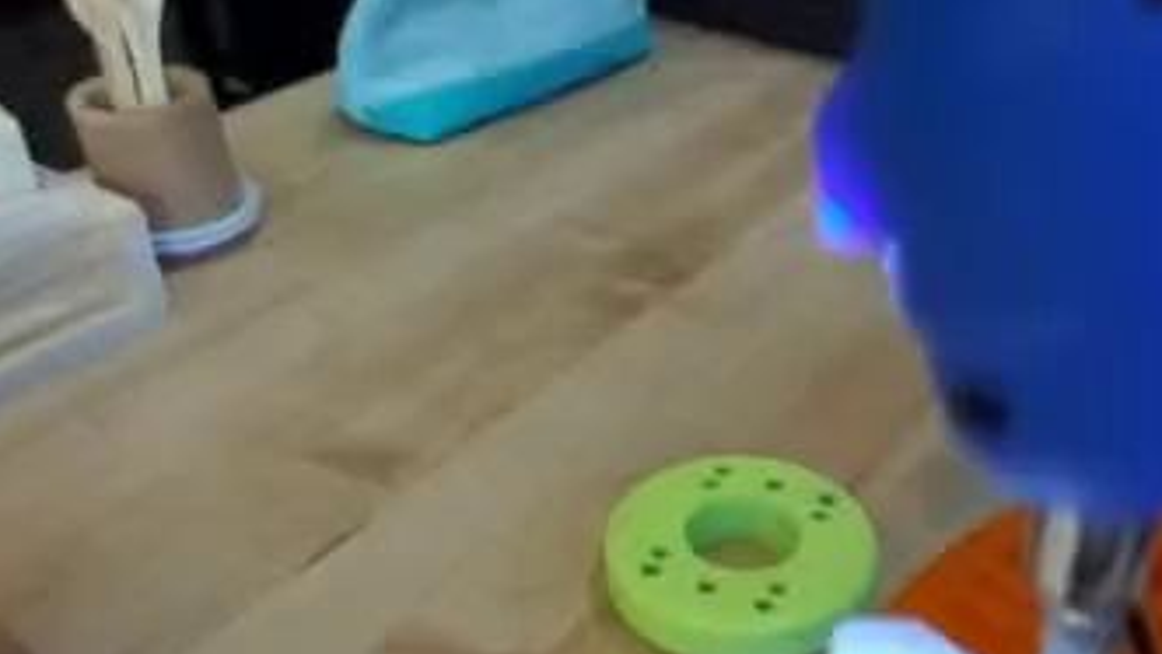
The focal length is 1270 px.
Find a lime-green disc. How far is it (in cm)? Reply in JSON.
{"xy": [743, 540], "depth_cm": 43.2}
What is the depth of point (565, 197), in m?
0.65
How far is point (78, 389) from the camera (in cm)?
49.1
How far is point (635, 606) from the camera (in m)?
0.39
